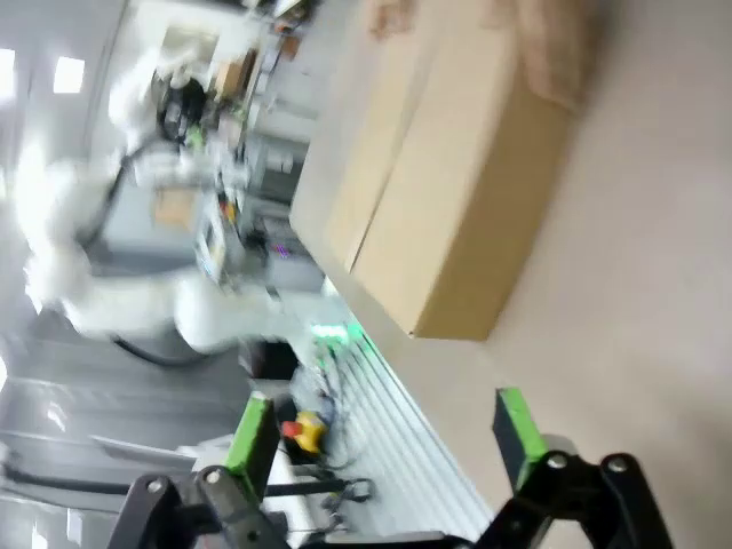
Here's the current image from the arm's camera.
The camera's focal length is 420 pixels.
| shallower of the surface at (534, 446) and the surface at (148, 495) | the surface at (148, 495) |
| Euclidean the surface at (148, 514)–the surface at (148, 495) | 0.007 m |
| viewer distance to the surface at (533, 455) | 0.099 m |
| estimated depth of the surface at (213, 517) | 0.087 m |
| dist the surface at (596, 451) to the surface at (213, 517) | 0.332 m |
